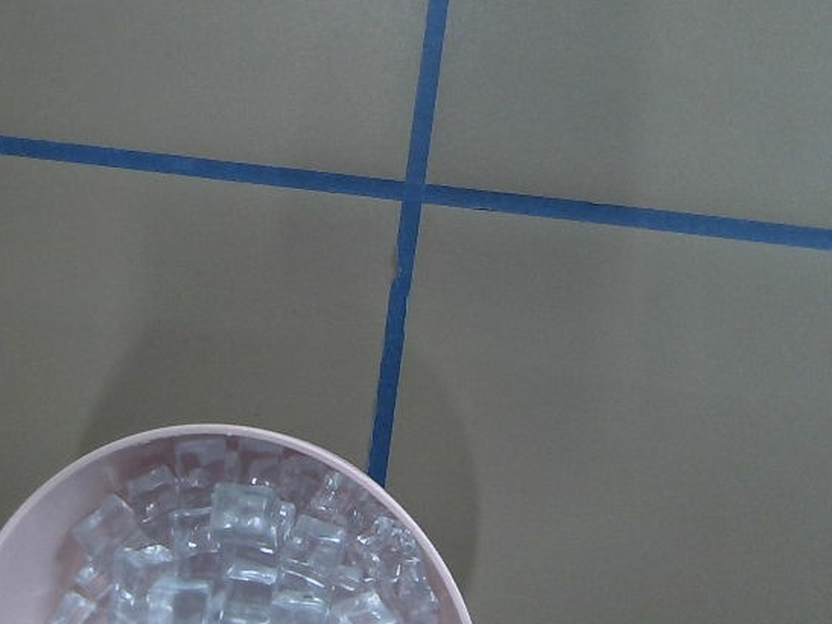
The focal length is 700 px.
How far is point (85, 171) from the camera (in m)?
0.375
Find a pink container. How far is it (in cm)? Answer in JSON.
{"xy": [29, 565], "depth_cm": 29.4}
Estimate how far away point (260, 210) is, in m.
0.366
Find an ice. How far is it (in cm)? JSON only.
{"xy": [245, 512], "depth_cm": 28.4}
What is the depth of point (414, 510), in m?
0.352
